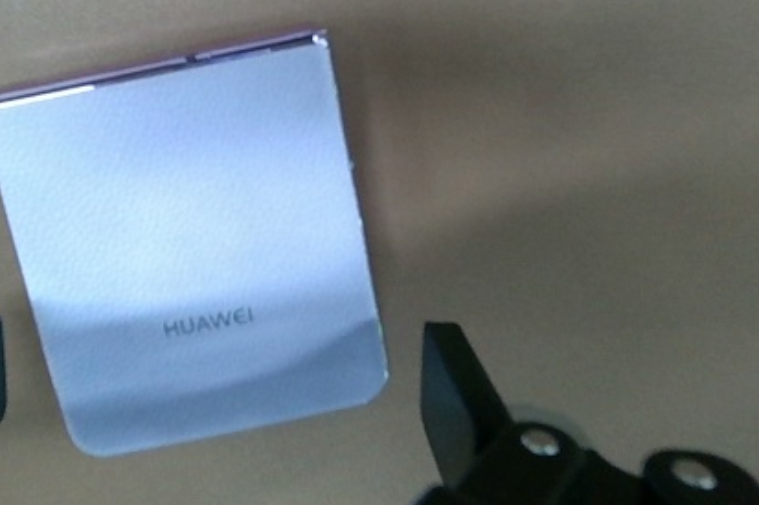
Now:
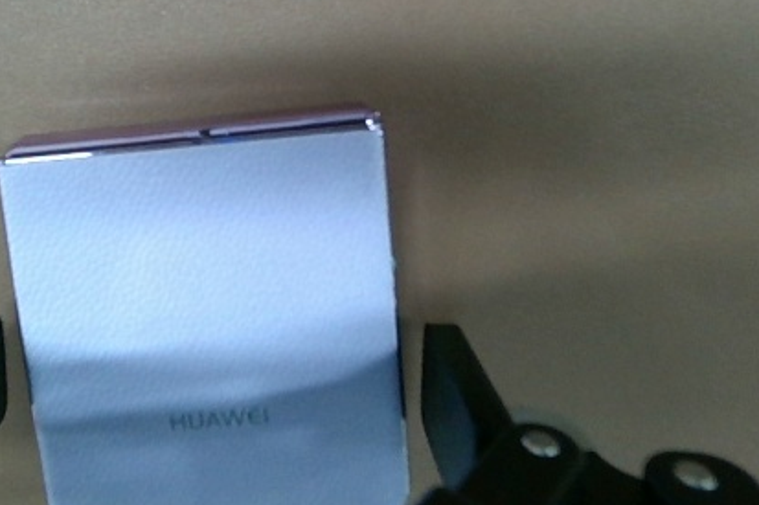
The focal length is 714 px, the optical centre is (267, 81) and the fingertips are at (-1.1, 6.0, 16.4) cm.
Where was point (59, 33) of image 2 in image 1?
out of view
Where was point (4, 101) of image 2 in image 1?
out of view
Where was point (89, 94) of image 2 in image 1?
[58, 41]
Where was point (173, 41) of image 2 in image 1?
out of view
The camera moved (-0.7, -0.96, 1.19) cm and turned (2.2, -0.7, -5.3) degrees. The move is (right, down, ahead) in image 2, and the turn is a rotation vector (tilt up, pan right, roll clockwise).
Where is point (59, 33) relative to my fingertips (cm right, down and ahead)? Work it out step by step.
In image 1: out of view, so can't triangulate
Depth by eye ≈ 14.6 cm
Right of the camera = (x - centre x) * depth / focal length = (59 - 267) * 14.6 / 714 = -4.3 cm
Down from the camera = (y - centre y) * depth / focal length = (33 - 81) * 14.6 / 714 = -1.0 cm
Offset = (right, down, depth) - fingertips = (-4.3, -1.0, 14.6) - (-1.1, 6.0, 16.4) = (-3.2, -7.0, -1.8) cm
Is that point where the fingertips would close? no
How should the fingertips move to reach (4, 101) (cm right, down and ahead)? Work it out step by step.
In image 1: out of view, so can't triangulate
Depth by eye ≈ 14.9 cm
Right of the camera = (x - centre x) * depth / focal length = (4 - 267) * 14.9 / 714 = -5.5 cm
Down from the camera = (y - centre y) * depth / focal length = (101 - 81) * 14.9 / 714 = 0.4 cm
Offset = (right, down, depth) - fingertips = (-5.5, 0.4, 14.9) - (-1.1, 6.0, 16.4) = (-4.4, -5.6, -1.5) cm
Is that point where the fingertips would close? no
